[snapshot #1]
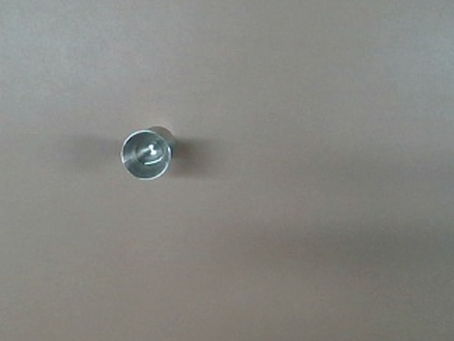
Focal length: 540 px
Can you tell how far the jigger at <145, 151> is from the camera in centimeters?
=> 62.0 centimeters
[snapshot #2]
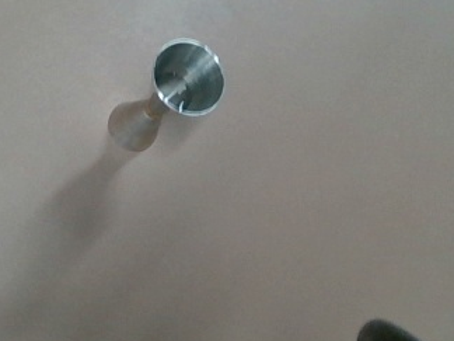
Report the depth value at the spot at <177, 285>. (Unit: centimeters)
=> 42.1 centimeters
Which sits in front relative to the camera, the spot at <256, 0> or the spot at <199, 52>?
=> The spot at <199, 52>
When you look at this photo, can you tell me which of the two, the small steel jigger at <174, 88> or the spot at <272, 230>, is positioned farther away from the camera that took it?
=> The spot at <272, 230>
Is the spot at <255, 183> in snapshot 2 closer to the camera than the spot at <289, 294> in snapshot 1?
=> Yes
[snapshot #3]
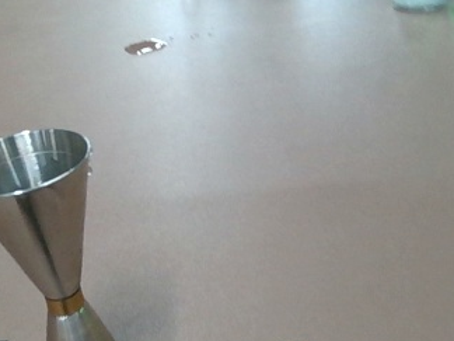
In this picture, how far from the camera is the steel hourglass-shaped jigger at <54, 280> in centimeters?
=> 19.6 centimeters
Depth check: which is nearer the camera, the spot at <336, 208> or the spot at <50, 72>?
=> The spot at <336, 208>
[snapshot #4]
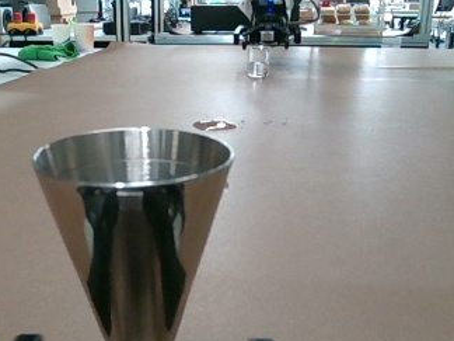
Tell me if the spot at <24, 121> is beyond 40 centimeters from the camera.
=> Yes
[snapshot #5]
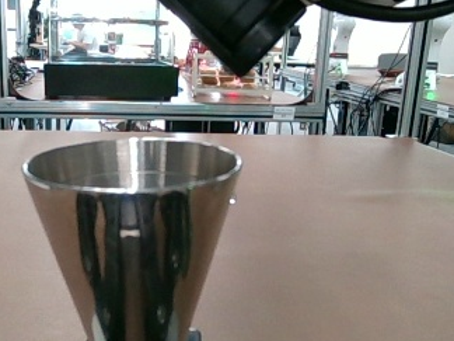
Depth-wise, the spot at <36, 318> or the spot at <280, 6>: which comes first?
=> The spot at <280, 6>
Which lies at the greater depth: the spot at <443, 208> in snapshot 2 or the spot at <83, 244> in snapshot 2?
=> The spot at <443, 208> in snapshot 2
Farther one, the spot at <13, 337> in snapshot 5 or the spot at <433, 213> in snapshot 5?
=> The spot at <433, 213> in snapshot 5
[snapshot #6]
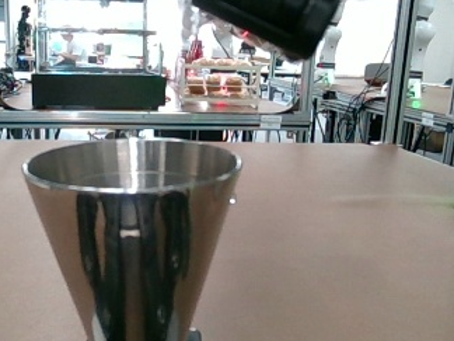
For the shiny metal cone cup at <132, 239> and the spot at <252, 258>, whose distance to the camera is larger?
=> The spot at <252, 258>
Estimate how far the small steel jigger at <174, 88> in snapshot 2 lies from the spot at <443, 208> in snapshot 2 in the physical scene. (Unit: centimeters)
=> 33.3 centimeters
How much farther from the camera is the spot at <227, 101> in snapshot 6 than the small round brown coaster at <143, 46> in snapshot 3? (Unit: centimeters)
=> 151.9 centimeters
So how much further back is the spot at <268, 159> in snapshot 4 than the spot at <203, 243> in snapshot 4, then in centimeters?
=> 42.6 centimeters
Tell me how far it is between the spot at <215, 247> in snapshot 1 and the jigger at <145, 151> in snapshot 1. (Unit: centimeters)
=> 14.4 centimeters
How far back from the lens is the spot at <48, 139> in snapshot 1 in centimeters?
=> 62.7 centimeters
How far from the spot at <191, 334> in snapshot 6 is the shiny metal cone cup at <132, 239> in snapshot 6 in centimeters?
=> 6.7 centimeters
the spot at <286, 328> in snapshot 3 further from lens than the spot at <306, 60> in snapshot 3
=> No
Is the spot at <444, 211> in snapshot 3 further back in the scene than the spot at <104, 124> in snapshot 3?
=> No
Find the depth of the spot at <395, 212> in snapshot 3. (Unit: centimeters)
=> 33.7 centimeters
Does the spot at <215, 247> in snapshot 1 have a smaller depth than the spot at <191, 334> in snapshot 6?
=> No
